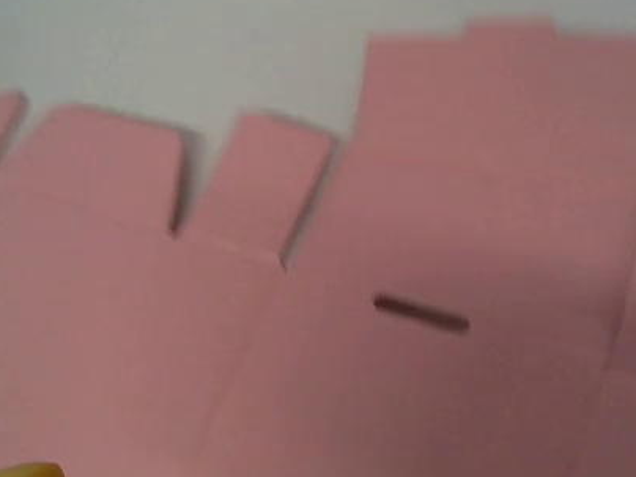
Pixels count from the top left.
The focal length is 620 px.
> distance from the spot at pixel (298, 451) to the spot at pixel (236, 133)? (Unit: inches)
4.4 in
> distance from the spot at pixel (614, 32) to the spot at pixel (252, 447)? (Unit: inches)
6.6 in
> distance from the spot at pixel (477, 452) to the spot at pixel (82, 115)? (Unit: inches)
7.7 in
> Quick sanity check: the spot at pixel (298, 451) more than 3.9 in out from the camera? True or false?
True
> What's the depth to the spot at pixel (614, 32)? (Unit: inches)
7.4 in
